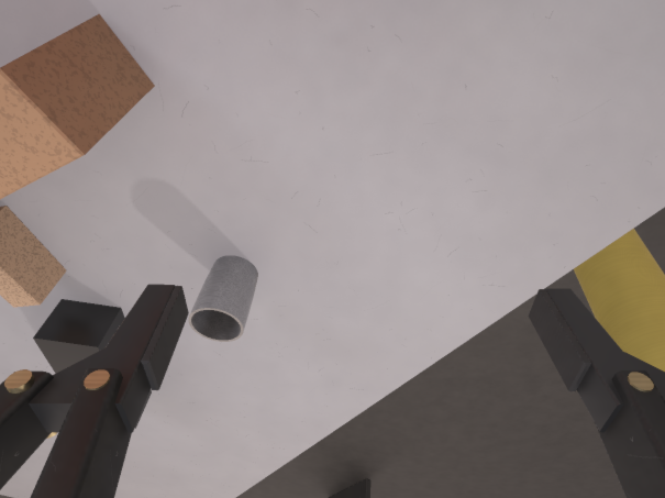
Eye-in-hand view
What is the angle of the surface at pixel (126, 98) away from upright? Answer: 0 degrees
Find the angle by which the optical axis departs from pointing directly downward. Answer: 43 degrees
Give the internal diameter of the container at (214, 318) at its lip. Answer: 2.9 cm
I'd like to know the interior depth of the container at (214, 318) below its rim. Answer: 4.1 cm
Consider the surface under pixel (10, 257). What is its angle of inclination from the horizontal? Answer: 90 degrees
